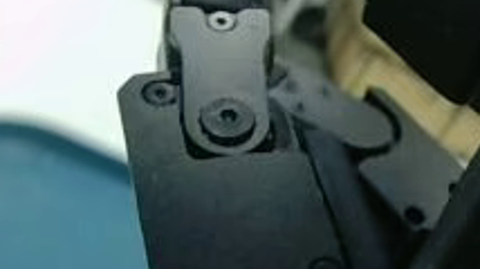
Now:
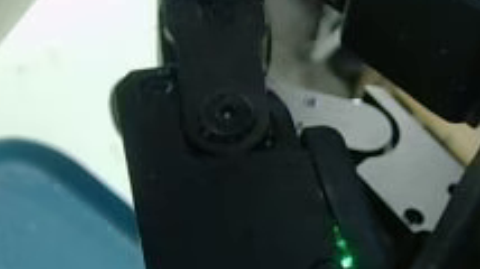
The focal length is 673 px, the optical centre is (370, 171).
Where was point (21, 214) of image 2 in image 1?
[15, 189]
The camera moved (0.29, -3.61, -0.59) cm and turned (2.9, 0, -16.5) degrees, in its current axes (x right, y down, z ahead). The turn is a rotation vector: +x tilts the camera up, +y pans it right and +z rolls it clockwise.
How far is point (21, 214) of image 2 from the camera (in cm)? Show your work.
Same point in image 1: (15, 189)
Lens distortion: small
Without the rotation = (15, 189) rotated by (-2.9, 0, 16.5) degrees = (20, 121)
Parallax in y = 121 - 214 = -93 px
Pixels from centre = 121 - 171 = -50 px
Depth = (focal length · move down - pixels from centre · move ahead) / parallax = (673 · (-3.61) - (-50) · (-0.59)) / (-93) = (-2429.53 - 29.5) / (-93) = -2459.03 / (-93) = 26.4 cm
